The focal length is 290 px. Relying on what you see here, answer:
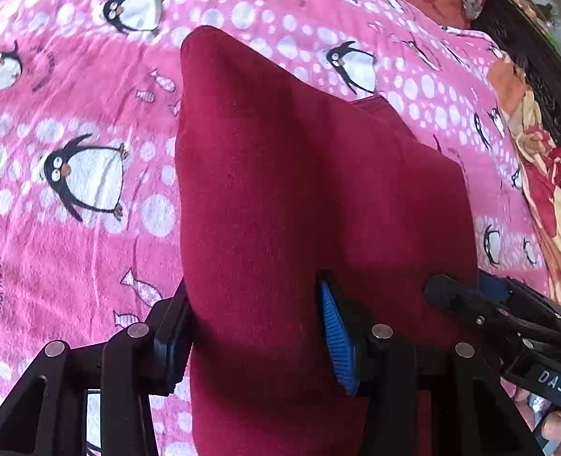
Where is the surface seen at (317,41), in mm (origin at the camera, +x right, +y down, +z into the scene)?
(34, -154, 206)

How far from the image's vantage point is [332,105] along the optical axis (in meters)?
0.156

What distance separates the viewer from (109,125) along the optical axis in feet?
0.476

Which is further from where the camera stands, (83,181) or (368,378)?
(83,181)

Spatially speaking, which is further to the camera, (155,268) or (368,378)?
(155,268)

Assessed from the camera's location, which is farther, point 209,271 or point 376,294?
point 376,294

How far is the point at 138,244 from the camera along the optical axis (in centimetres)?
13.9

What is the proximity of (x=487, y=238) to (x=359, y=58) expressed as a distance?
23.5 cm

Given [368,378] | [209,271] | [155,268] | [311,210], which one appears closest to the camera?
[368,378]

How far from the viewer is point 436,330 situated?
13.4 centimetres

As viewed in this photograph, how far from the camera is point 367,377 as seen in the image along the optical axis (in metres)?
0.068

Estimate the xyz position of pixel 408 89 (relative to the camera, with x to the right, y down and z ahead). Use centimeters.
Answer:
(12.6, -13.0, 23.9)

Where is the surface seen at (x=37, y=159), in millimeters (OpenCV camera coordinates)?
(-137, -37, 119)

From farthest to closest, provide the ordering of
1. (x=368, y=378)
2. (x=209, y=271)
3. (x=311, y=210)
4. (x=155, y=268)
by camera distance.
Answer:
(x=155, y=268), (x=311, y=210), (x=209, y=271), (x=368, y=378)

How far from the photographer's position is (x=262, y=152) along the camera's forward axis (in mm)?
109

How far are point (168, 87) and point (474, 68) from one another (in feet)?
1.384

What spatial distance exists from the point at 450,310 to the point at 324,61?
0.207 meters

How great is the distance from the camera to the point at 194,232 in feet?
0.333

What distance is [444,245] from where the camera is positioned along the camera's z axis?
0.146 meters

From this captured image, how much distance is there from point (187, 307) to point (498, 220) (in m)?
0.352

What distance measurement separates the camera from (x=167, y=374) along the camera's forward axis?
67mm

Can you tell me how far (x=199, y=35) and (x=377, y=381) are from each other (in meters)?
0.156

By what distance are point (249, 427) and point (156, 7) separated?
264 millimetres
